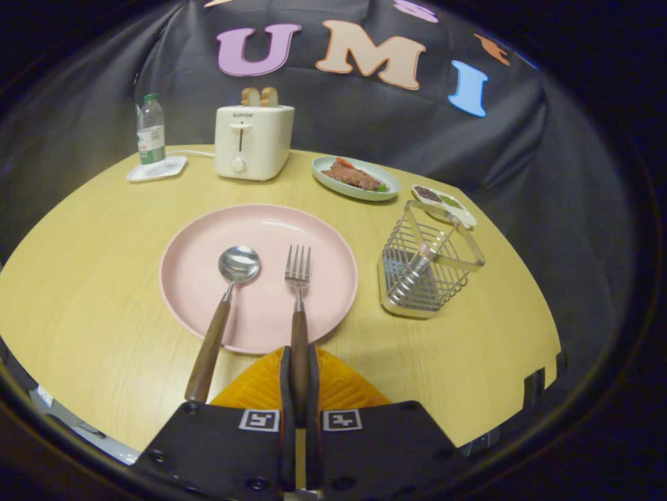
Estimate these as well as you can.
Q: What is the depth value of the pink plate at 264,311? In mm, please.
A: about 200mm
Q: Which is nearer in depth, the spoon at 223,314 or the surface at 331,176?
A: the spoon at 223,314
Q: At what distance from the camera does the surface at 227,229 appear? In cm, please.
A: about 26.8cm
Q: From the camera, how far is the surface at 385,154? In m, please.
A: about 0.756m
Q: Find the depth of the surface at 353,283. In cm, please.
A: about 22.3cm
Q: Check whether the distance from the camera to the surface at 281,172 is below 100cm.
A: yes
